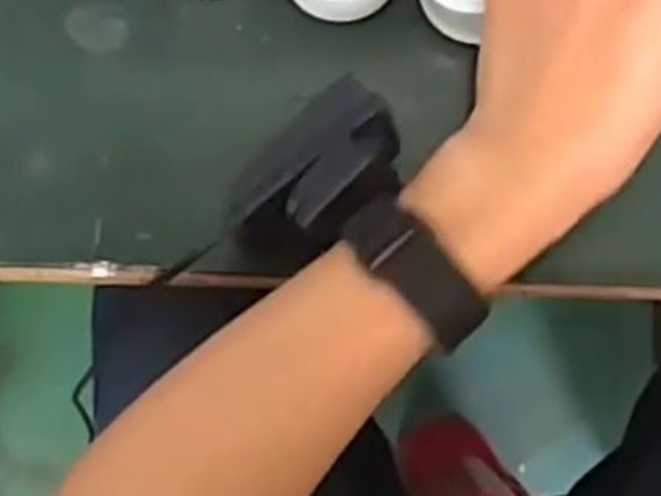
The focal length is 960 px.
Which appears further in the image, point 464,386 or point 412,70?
point 464,386

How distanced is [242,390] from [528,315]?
827 mm

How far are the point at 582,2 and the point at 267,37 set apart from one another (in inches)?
5.45

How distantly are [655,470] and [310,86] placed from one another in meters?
0.352

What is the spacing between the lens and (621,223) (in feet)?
1.197

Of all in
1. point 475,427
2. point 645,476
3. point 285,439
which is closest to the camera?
point 285,439

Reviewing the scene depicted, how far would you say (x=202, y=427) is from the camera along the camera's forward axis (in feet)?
0.977

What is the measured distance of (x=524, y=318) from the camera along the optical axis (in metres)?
1.093

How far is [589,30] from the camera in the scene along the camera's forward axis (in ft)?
1.020

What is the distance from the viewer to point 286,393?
0.310 metres

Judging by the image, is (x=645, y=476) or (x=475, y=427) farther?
(x=475, y=427)

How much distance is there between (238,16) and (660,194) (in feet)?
0.602

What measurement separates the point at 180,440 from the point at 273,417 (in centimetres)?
3.2

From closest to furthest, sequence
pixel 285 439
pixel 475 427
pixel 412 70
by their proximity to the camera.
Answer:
pixel 285 439, pixel 412 70, pixel 475 427

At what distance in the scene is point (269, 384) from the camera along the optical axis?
308mm

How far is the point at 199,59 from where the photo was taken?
0.393 metres

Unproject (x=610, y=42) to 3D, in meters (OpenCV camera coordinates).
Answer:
(0.091, -0.067, 0.311)

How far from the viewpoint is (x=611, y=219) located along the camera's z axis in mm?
365

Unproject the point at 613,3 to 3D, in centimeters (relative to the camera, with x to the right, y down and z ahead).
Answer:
(9.1, -7.9, 30.8)

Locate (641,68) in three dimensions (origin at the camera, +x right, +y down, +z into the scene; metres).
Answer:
(0.103, -0.059, 0.317)

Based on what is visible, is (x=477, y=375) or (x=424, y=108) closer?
(x=424, y=108)

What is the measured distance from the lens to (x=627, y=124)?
324mm

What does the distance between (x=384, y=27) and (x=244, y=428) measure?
18.6cm
